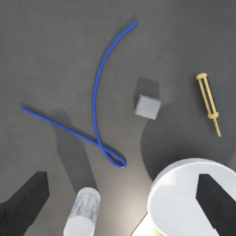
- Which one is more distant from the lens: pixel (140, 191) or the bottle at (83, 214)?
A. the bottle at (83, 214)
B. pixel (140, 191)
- B
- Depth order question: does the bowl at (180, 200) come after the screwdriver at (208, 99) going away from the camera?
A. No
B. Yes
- B
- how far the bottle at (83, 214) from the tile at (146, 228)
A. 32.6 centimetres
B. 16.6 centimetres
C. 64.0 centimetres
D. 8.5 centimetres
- B
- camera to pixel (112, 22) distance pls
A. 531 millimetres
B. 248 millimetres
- B
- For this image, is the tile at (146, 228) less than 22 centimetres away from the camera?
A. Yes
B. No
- B
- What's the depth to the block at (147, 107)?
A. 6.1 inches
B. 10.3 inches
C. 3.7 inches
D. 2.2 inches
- B
